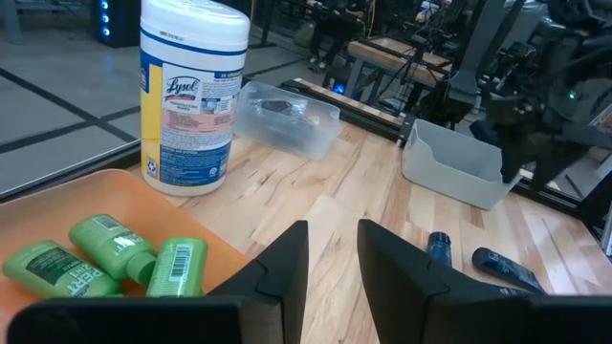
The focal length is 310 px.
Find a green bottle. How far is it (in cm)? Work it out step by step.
Location: (182, 256)
Edges: (155, 265), (203, 270)
Size in the image = √((203 - 155)² + (270 - 265)²) = 48 px
Real size ≈ 3.6 cm
Depth = focal length × real size / size in the image = 310 × 3.6 / 48 = 23.2 cm
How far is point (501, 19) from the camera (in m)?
0.59
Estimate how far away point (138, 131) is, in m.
2.11
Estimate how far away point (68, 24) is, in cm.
345.9
